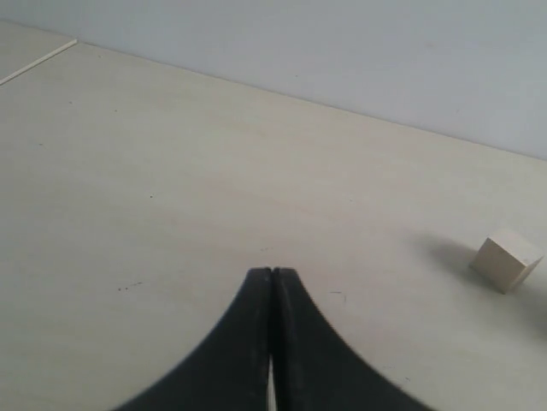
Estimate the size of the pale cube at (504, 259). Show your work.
Physical size ≈ 5.3 cm
Edge pixels: (488, 280), (523, 238)
Apparent size = √((523 - 488)² + (280 - 238)²) = 55 px
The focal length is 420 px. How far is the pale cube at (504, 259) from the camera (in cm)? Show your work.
Depth = focal length · physical size / apparent size = 420 · 5.3 / 55 = 40.5 cm
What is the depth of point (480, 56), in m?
0.59
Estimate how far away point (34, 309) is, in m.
0.30
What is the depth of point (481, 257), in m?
0.41
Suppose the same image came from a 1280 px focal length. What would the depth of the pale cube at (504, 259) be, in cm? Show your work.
Depth = focal length · physical size / apparent size = 1280 · 5.3 / 55 = 123.3 cm
